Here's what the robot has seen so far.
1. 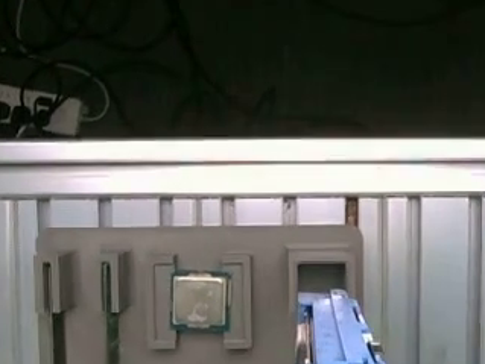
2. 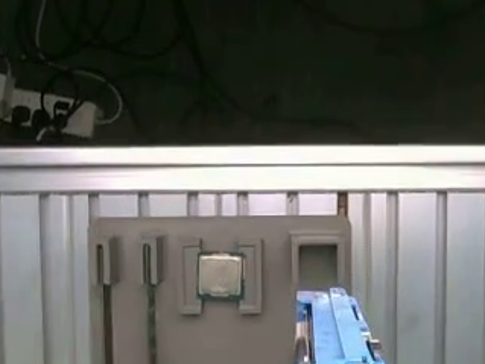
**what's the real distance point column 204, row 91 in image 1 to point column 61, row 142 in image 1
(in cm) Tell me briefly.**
The distance is about 84 cm.

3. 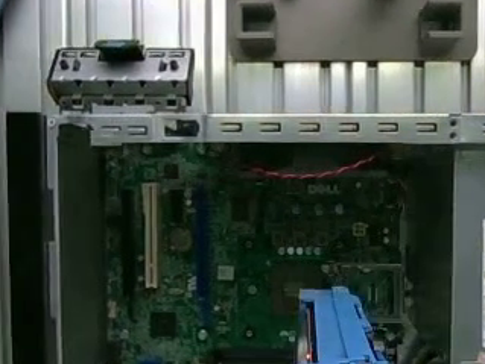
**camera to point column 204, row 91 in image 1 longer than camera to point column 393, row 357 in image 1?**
Yes.

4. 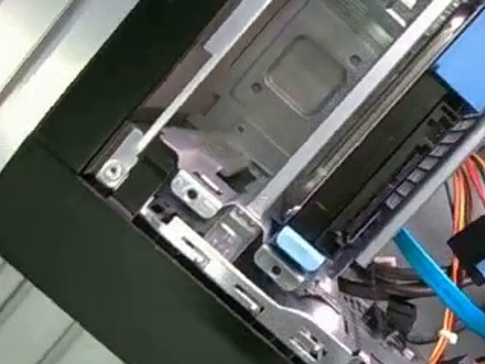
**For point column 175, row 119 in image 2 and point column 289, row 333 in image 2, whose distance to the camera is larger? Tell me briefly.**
That would be point column 175, row 119 in image 2.

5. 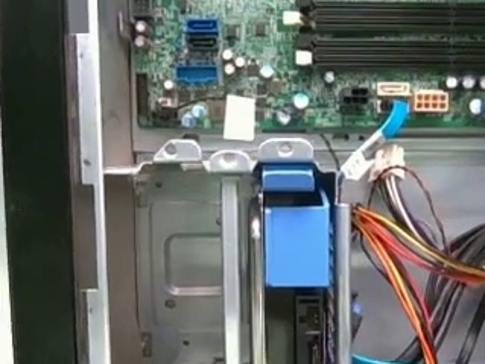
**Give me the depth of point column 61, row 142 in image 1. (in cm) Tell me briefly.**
Roughly 40 cm.

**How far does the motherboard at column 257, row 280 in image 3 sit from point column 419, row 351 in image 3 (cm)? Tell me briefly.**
~15 cm

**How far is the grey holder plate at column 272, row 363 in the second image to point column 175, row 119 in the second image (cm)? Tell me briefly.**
Just about 91 cm.

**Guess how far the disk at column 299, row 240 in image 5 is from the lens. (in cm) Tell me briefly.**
Somewhere near 19 cm.

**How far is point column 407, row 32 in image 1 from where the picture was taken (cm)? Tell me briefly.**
I'd estimate 118 cm.

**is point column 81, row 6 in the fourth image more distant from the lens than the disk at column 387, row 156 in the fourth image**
Yes.

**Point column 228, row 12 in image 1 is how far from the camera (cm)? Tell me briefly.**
About 122 cm from the camera.

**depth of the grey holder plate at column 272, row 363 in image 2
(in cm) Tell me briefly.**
47 cm, roughly.

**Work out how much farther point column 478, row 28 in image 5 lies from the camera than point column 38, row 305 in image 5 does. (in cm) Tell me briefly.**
Around 14 cm deeper.

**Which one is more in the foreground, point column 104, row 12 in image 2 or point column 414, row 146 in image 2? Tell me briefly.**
It looks like point column 414, row 146 in image 2 is nearer.

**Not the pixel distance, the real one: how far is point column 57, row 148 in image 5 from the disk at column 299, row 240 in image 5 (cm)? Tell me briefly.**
Straight line: 8 cm.

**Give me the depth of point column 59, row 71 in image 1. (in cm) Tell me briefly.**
It's about 126 cm away.

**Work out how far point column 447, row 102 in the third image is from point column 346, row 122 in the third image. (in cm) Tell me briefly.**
Somewhere around 20 cm.

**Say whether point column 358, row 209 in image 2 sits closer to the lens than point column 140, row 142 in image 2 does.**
Yes.

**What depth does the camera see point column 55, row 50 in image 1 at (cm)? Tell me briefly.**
I'd estimate 126 cm.

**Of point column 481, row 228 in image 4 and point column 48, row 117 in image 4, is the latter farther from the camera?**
Yes.

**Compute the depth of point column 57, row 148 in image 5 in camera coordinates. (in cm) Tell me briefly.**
Somewhere near 18 cm.

